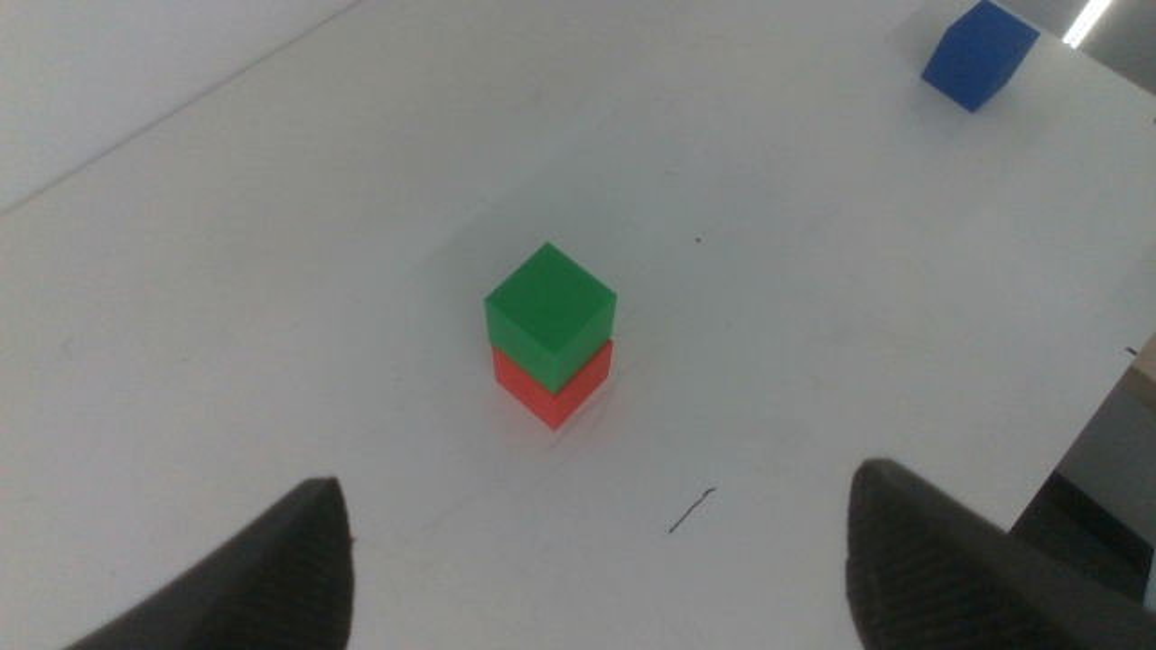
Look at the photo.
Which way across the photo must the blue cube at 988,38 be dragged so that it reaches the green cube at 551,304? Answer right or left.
Left.
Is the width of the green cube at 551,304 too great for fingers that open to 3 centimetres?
Yep.
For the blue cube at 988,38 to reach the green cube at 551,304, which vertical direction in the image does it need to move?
Down.
